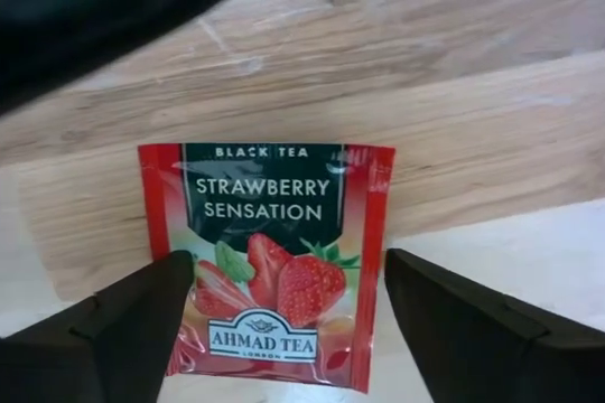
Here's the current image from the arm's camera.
To point the jaws dead-on at the red strawberry sachet at x=269, y=258, how much should they move horizontally and vertically in the gripper frame, in cm? Just the number. Use signs: + is right and up.

-0.6, 1.0

